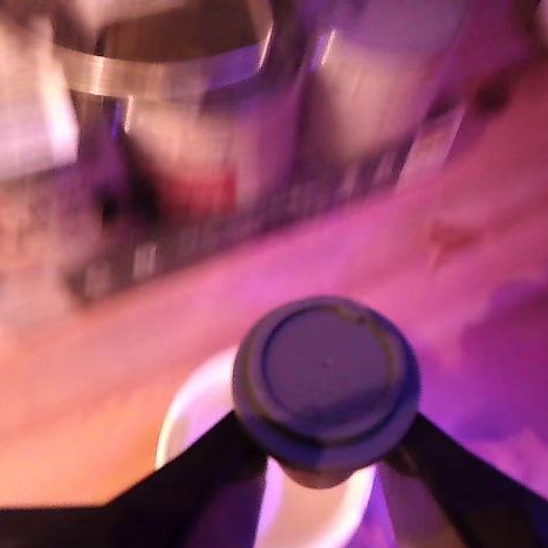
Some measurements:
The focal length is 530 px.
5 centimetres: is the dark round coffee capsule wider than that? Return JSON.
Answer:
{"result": false}
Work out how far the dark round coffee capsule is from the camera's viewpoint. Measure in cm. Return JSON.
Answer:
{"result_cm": 9.0}
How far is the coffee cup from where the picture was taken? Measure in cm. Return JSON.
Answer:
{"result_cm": 20.5}
